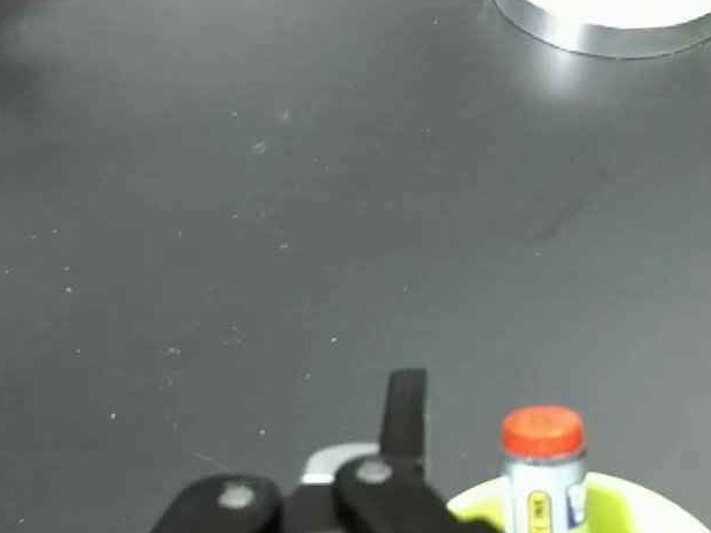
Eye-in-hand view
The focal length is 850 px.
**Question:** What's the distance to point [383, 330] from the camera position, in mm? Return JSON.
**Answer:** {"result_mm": 347}

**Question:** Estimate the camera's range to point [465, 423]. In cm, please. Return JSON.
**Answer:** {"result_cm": 32}

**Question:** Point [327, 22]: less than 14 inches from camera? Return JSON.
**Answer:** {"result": false}

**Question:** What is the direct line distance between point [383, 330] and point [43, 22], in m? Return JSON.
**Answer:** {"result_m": 0.29}

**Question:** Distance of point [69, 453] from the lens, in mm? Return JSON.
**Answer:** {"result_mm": 317}

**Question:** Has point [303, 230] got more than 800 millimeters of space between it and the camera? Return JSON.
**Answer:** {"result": false}

